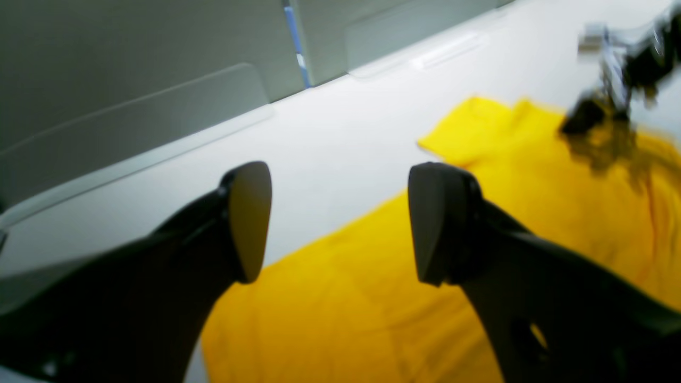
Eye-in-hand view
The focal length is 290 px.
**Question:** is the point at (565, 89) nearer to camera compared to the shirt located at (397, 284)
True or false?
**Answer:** False.

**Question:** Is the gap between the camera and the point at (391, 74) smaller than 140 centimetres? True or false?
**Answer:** True.

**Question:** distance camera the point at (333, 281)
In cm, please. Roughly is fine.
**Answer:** 33 centimetres.

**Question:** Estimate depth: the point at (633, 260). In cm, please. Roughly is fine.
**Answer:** 32 centimetres.

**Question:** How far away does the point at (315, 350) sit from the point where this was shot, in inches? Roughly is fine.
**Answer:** 11 inches.

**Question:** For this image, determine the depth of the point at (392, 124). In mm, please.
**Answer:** 535 millimetres.

